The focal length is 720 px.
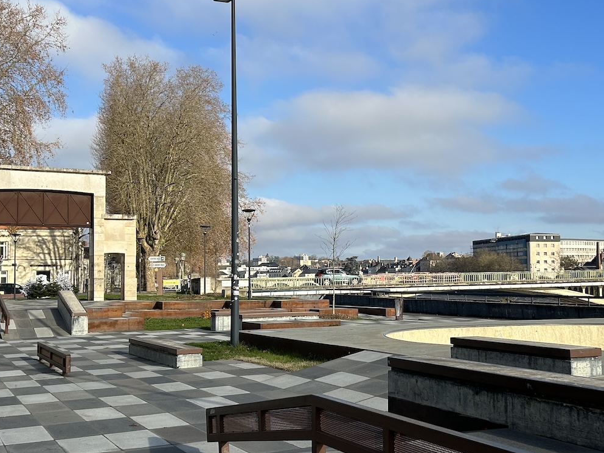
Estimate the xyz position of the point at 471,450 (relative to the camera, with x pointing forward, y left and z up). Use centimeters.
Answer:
(394, -94, -125)

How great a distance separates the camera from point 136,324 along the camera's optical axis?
26756mm

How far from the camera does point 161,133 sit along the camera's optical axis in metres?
52.4

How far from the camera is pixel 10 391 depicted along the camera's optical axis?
12865 millimetres

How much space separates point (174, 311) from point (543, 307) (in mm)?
14892

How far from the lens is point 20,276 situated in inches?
2553

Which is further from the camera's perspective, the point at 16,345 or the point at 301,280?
the point at 301,280

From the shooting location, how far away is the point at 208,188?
176 feet

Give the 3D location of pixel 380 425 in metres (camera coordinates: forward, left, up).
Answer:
(4.82, -0.53, -1.34)

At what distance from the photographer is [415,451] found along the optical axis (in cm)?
461

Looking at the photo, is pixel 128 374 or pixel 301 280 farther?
pixel 301 280

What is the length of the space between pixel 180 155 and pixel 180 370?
3830 centimetres

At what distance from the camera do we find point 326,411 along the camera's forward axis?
569 centimetres

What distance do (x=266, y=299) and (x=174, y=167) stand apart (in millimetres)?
18645

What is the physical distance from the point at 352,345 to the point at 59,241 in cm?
5299

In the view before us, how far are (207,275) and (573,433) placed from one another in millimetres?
64280

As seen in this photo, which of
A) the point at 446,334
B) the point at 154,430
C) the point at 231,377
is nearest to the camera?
the point at 154,430

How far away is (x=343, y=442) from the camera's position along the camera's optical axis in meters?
5.37

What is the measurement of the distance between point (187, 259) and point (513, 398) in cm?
5429

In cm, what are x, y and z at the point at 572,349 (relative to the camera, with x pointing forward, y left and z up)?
(902, -347, -159)

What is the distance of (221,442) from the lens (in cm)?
727

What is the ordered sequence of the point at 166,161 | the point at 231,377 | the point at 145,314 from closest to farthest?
the point at 231,377
the point at 145,314
the point at 166,161
